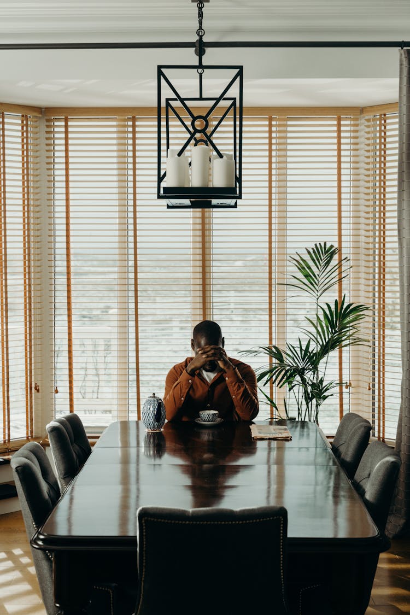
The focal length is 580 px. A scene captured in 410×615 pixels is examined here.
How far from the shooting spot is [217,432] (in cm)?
301

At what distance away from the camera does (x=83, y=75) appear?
12.5 ft

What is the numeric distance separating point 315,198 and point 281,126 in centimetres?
60

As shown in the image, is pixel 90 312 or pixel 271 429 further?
pixel 90 312

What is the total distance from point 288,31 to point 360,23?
0.45 m

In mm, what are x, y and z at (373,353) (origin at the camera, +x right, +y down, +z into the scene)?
(1257, 342, 4340)

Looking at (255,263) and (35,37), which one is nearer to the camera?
(35,37)

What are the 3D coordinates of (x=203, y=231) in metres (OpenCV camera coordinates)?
(-0.01, -0.57, 4.40)

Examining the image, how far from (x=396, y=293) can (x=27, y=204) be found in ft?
9.17

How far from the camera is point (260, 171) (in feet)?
14.5

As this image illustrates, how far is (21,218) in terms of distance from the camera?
171 inches

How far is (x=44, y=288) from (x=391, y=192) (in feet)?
8.77

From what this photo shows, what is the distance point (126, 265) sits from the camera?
4.45 meters

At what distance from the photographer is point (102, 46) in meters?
3.64

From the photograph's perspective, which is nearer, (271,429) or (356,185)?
(271,429)

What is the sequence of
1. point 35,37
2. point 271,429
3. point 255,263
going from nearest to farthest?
point 271,429 < point 35,37 < point 255,263

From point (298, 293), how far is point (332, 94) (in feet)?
4.72

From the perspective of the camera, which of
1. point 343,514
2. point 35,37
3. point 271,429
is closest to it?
point 343,514

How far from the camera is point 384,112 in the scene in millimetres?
4242

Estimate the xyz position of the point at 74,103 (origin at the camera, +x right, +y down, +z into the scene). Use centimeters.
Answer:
(-96, -150, 429)

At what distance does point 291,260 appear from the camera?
433cm

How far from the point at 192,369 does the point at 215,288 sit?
4.67 feet

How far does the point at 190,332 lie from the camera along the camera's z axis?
4.46 metres
